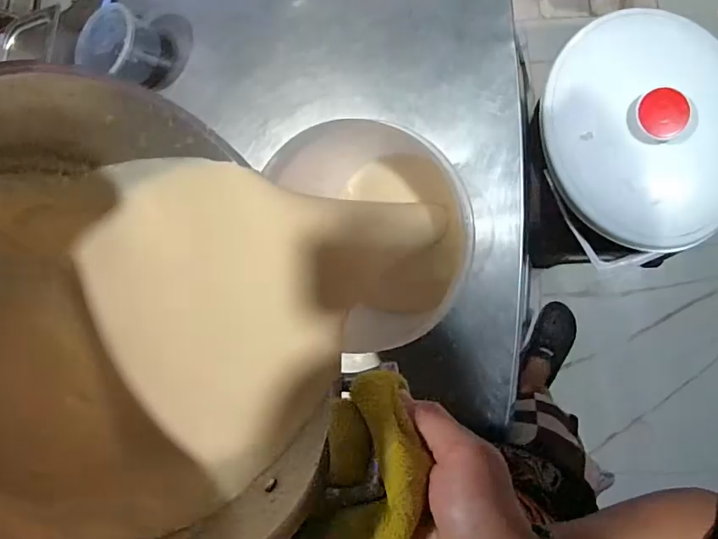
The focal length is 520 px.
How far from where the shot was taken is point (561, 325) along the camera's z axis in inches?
48.26

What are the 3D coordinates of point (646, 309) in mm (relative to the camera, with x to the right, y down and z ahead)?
(706, 109, 1131)

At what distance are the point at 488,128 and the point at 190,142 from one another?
33.8 centimetres

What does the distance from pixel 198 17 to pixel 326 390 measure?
1.919 ft

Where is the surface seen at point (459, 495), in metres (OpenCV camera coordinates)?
(0.048, 0.104, 0.221)

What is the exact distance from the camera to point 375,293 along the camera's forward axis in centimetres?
38.6

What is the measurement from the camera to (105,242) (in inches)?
13.53

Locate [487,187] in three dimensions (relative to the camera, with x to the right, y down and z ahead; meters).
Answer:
(0.138, -0.085, 0.538)

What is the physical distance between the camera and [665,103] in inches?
16.95

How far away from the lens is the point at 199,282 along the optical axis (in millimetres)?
323

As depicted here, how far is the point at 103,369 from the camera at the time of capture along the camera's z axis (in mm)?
350

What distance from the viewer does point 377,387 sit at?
263 mm

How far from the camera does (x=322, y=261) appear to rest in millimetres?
315

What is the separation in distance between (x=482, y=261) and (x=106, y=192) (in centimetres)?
37.7

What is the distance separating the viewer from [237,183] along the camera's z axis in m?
0.315
